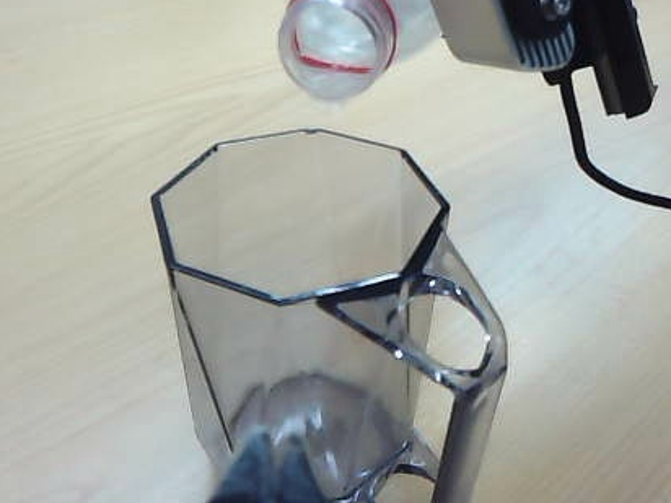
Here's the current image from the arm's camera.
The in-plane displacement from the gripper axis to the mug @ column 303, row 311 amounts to 0.1 inches left and 1.4 inches down.
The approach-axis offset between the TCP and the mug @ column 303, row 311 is 2.8 inches.
